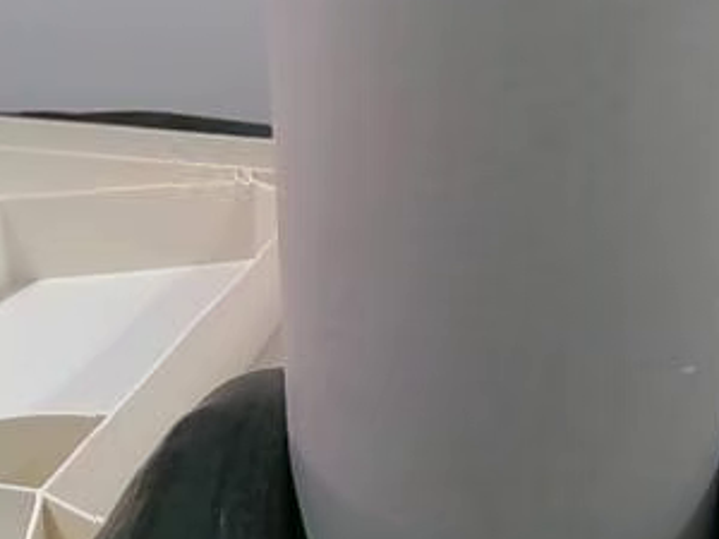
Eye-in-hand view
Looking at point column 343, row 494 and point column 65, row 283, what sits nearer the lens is point column 343, row 494.
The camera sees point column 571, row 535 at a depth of 64 mm.
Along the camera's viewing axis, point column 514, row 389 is 62 mm out.
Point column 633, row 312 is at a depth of 61 mm.
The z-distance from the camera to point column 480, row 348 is 61 mm.
